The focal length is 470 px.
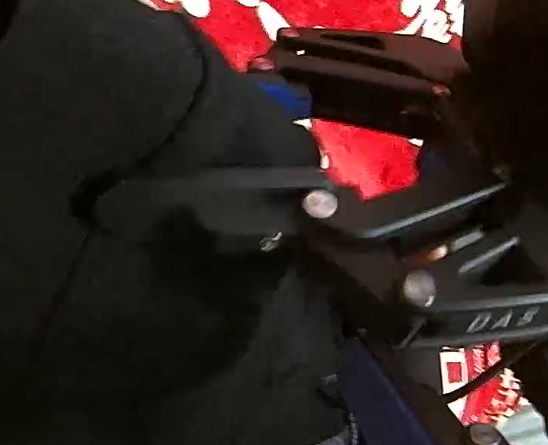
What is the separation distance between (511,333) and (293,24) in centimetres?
43.4

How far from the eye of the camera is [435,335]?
3.91 inches

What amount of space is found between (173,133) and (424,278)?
65mm

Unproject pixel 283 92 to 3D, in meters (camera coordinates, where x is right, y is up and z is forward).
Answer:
(0.004, 0.039, 0.141)

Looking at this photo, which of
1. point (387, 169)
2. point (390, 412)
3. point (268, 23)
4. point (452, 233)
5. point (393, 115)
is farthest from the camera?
point (387, 169)

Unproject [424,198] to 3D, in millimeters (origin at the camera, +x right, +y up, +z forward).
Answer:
(38, 6, 114)

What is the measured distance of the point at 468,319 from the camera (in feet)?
0.323

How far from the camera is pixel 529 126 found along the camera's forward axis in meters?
0.120

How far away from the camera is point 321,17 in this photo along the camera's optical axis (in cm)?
48.1

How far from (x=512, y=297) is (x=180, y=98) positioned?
9.2 cm

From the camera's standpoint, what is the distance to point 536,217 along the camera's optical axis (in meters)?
0.119

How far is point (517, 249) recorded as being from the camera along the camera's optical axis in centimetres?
11.0

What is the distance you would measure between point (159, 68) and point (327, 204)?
0.049 metres

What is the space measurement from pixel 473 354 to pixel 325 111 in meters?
0.923

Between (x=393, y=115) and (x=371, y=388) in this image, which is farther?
(x=393, y=115)

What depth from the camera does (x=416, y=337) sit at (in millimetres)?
98

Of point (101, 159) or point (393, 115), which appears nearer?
point (101, 159)

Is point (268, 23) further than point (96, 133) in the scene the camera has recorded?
Yes

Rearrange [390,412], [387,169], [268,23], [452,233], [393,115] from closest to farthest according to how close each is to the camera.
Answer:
[390,412] → [452,233] → [393,115] → [268,23] → [387,169]

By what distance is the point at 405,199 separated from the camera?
113 millimetres

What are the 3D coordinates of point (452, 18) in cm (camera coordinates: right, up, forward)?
(27.4, 27.9, 60.2)

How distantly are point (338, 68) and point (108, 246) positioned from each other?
0.315 ft

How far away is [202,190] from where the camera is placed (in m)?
0.103
